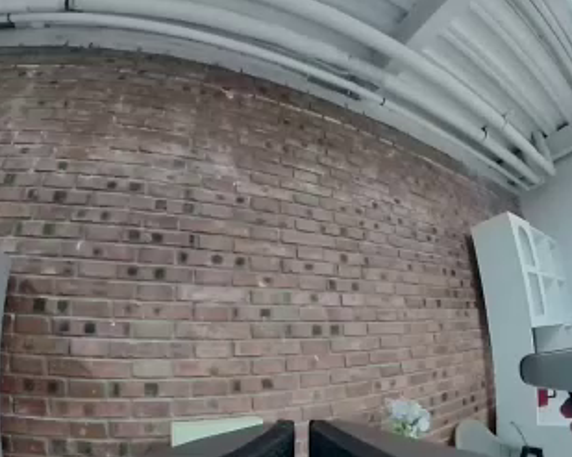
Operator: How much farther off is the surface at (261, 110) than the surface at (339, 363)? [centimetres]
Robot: 33.9
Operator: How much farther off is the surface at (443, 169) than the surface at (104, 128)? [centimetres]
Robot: 86.5
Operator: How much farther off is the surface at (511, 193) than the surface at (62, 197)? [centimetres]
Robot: 158.9
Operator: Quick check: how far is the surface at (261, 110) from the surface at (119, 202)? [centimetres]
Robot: 73.8
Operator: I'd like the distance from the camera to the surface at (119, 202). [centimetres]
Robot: 84.5
